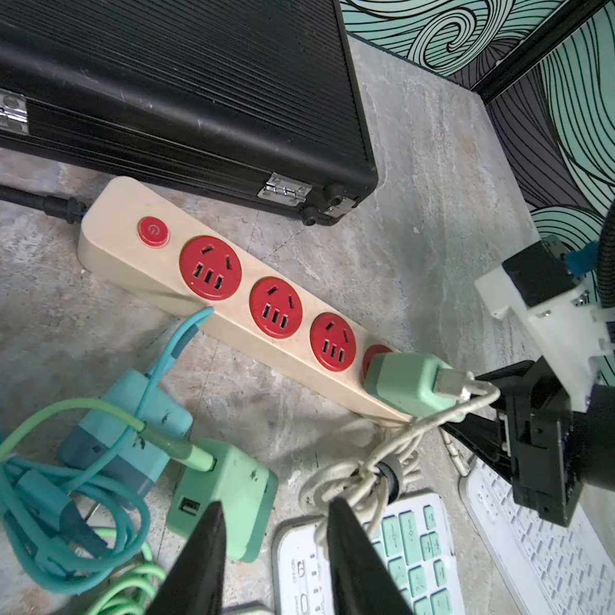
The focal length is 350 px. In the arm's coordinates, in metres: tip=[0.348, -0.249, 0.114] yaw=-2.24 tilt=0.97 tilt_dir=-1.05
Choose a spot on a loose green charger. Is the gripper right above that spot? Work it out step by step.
Loose green charger: at (233, 495)
Spot straight below the gripper: (197, 494)
Offset right in the image: about 0.016 m
Offset up in the image: about 0.000 m
Image right, in the arm's axes = (cos(yaw), sin(yaw)) = (cos(-2.24), sin(-2.24)) = (-0.620, -0.784)
Image up, in the arm's axes = (-sin(yaw), cos(yaw)) = (0.784, -0.620)
Move = offset right * image right + offset up * image up = 0.016 * (-0.620, -0.784) + 0.000 * (0.784, -0.620) = (-0.010, -0.013) m
New position = tip + move = (0.348, -0.249) + (-0.010, -0.013) = (0.338, -0.262) m
Length of the move = sqrt((-0.010)^2 + (-0.013)^2) = 0.016 m
Lined up (within 0.02 m)? 0.016 < 0.02, so yes
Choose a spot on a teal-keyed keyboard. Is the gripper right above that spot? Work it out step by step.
Teal-keyed keyboard: at (409, 538)
Spot straight below the gripper: (197, 494)
Offset right in the image: about 0.161 m
Offset up in the image: about -0.031 m
Image right, in the arm's axes = (cos(yaw), sin(yaw)) = (cos(-2.24), sin(-2.24)) = (-0.620, -0.784)
Image up, in the arm's axes = (-sin(yaw), cos(yaw)) = (0.784, -0.620)
Move = offset right * image right + offset up * image up = 0.161 * (-0.620, -0.784) + (-0.031) * (0.784, -0.620) = (-0.124, -0.107) m
New position = tip + move = (0.348, -0.249) + (-0.124, -0.107) = (0.224, -0.356) m
Length of the move = sqrt((-0.124)^2 + (-0.107)^2) = 0.164 m
Lined up (within 0.02 m)? 0.164 >= 0.02, so no
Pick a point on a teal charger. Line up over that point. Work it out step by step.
Teal charger: at (146, 459)
Spot straight below the gripper: (197, 494)
Offset right in the image: about -0.023 m
Offset up in the image: about 0.013 m
Image right, in the arm's axes = (cos(yaw), sin(yaw)) = (cos(-2.24), sin(-2.24)) = (-0.620, -0.784)
Image up, in the arm's axes = (-sin(yaw), cos(yaw)) = (0.784, -0.620)
Move = offset right * image right + offset up * image up = -0.023 * (-0.620, -0.784) + 0.013 * (0.784, -0.620) = (0.024, 0.010) m
New position = tip + move = (0.348, -0.249) + (0.024, 0.010) = (0.372, -0.239) m
Length of the move = sqrt(0.024^2 + 0.010^2) = 0.026 m
Lined up already (within 0.02 m)? 0.026 >= 0.02, so no
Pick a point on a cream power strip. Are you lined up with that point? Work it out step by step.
Cream power strip: at (218, 299)
Spot straight below the gripper: (197, 494)
Offset right in the image: about 0.003 m
Offset up in the image: about 0.092 m
Image right, in the arm's axes = (cos(yaw), sin(yaw)) = (cos(-2.24), sin(-2.24)) = (-0.620, -0.784)
Image up, in the arm's axes = (-sin(yaw), cos(yaw)) = (0.784, -0.620)
Move = offset right * image right + offset up * image up = 0.003 * (-0.620, -0.784) + 0.092 * (0.784, -0.620) = (0.070, -0.059) m
New position = tip + move = (0.348, -0.249) + (0.070, -0.059) = (0.418, -0.308) m
Length of the move = sqrt(0.070^2 + (-0.059)^2) = 0.092 m
Lined up (within 0.02 m)? 0.092 >= 0.02, so no
